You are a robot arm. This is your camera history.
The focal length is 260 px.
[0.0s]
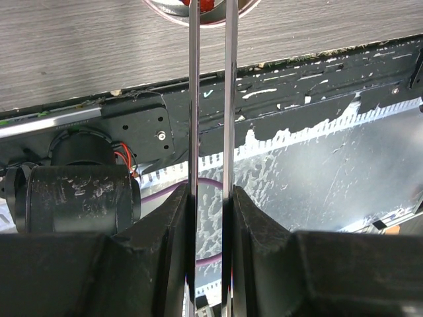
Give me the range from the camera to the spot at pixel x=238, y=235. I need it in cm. 8.9
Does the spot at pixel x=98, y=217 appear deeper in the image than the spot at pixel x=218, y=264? No.
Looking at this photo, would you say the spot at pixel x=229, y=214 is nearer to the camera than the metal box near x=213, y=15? Yes.
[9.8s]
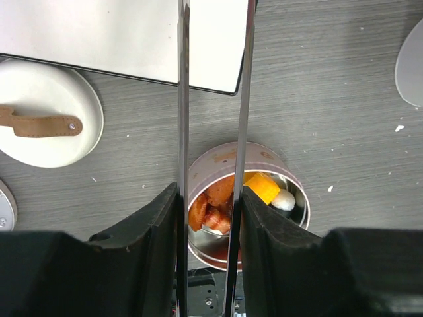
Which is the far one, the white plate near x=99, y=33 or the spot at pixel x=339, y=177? spot at pixel x=339, y=177
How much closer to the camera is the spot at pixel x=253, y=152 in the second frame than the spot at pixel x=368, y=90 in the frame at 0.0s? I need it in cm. 13.7
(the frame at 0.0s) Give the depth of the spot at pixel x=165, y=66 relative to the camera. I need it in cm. 27.4
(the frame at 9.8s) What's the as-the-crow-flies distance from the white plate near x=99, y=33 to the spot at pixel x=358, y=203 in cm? 36.6
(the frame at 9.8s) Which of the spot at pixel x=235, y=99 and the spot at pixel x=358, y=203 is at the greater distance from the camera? spot at pixel x=358, y=203
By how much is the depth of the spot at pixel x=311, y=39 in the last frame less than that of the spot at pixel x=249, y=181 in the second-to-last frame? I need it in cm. 17.7
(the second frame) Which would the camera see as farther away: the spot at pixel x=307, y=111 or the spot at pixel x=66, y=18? spot at pixel x=307, y=111
